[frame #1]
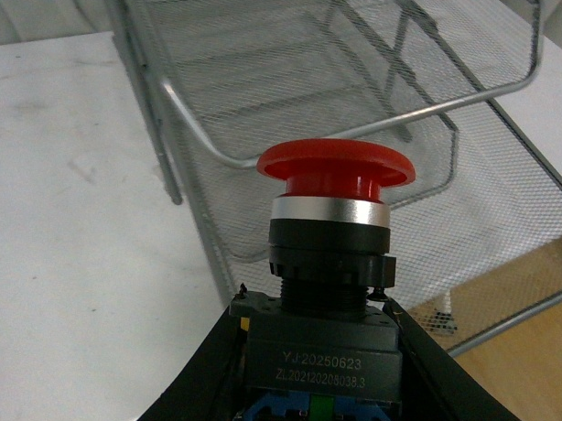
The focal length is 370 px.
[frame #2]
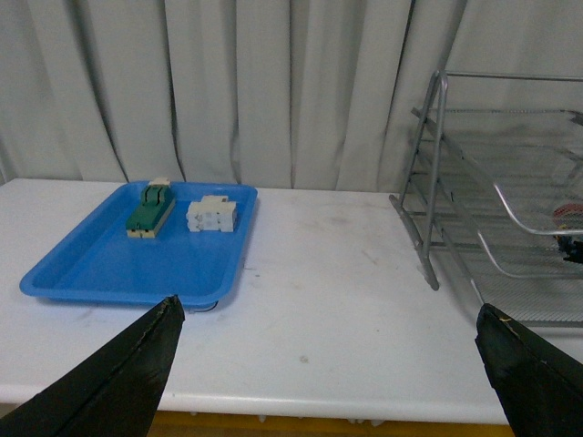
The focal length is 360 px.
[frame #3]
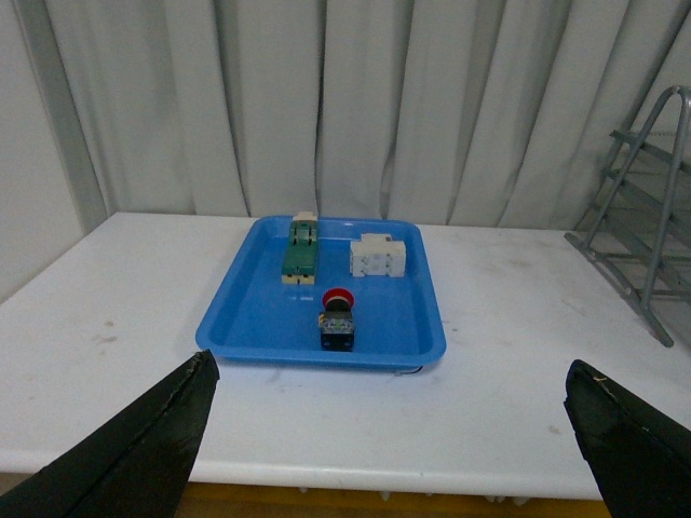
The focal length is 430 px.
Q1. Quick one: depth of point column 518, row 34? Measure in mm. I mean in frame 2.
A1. about 557 millimetres

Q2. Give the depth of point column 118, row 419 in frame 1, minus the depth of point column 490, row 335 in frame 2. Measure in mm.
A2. 160 millimetres

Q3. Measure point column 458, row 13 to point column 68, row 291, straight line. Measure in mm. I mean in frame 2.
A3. about 677 millimetres

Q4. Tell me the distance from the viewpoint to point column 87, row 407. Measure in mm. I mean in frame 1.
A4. about 255 millimetres

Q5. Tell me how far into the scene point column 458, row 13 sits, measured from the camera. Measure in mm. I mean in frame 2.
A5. about 554 millimetres

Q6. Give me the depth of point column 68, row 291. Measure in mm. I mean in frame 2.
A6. about 440 millimetres

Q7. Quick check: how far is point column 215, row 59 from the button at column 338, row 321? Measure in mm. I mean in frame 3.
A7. about 412 millimetres

